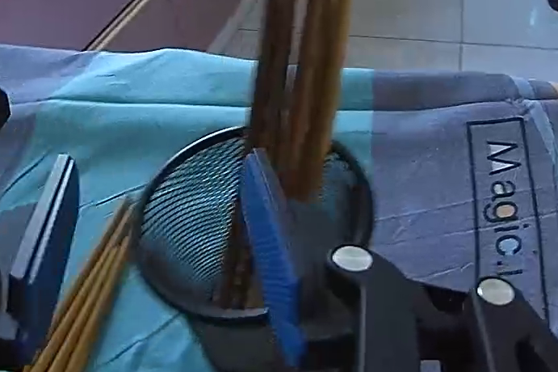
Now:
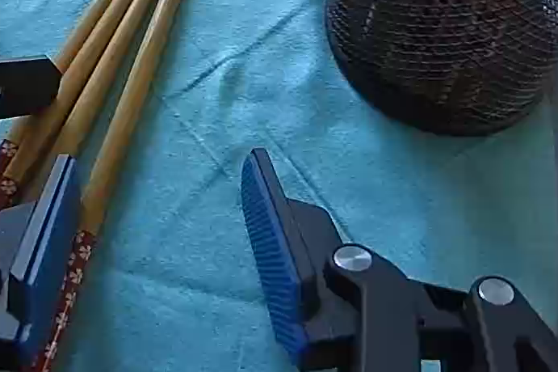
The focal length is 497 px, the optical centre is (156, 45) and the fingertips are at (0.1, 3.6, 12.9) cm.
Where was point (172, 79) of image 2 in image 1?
[103, 354]
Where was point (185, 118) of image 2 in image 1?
out of view
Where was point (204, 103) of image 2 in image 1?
[122, 368]
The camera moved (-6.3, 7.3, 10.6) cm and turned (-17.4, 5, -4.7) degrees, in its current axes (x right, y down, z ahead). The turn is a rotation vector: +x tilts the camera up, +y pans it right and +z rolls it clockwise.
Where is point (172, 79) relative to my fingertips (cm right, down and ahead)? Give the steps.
Same point in image 1: (103, 354)
Lens distortion: too large to triangulate
Depth ≈ 15.0 cm
Right of the camera = (x - centre x) × depth / focal length = (172 - 156) × 15.0 / 497 = 0.5 cm
Down from the camera = (y - centre y) × depth / focal length = (79 - 45) × 15.0 / 497 = 1.0 cm
From the fingertips = (right, down, depth) - fingertips = (0.5, 1.0, 15.0) - (0.1, 3.6, 12.9) = (0.4, -2.6, 2.1) cm
Between the fingers? no
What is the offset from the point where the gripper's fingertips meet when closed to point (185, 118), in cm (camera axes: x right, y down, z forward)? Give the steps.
Same point in image 1: out of view, so can't triangulate
Depth ≈ 14.1 cm
Right of the camera = (x - centre x) × depth / focal length = (185 - 156) × 14.1 / 497 = 0.8 cm
Down from the camera = (y - centre y) × depth / focal length = (118 - 45) × 14.1 / 497 = 2.1 cm
From the fingertips = (right, down, depth) - fingertips = (0.8, 2.1, 14.1) - (0.1, 3.6, 12.9) = (0.7, -1.5, 1.2) cm
Between the fingers? no
